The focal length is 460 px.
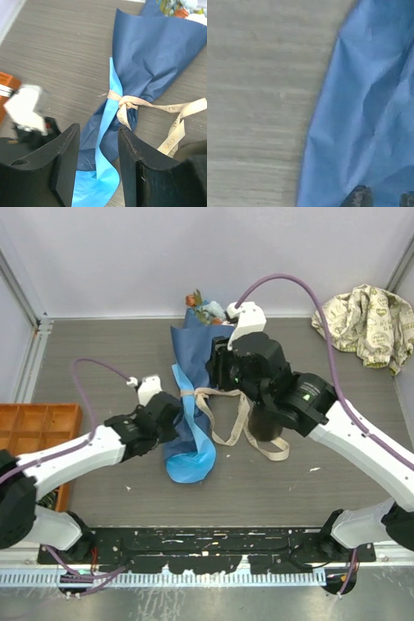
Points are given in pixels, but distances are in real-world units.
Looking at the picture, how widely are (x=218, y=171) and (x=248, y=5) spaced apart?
0.078m

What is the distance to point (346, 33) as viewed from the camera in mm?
220

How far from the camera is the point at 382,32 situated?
0.221 meters

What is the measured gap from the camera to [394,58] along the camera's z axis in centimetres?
22.2

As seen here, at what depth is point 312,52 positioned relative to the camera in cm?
22.2

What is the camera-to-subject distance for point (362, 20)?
22.0 cm

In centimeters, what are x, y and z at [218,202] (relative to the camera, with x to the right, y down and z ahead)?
(-4.3, 4.7, 22.3)

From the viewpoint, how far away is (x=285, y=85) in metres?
0.222

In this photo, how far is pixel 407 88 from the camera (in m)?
0.222

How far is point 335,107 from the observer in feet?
0.726

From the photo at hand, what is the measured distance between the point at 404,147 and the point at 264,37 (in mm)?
85

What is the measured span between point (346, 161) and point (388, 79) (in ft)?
0.148

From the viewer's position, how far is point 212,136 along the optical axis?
0.222 metres

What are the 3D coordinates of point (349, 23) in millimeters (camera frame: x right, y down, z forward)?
(19, -38, 220)

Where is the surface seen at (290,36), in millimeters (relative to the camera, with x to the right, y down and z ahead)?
(-8, -31, 222)
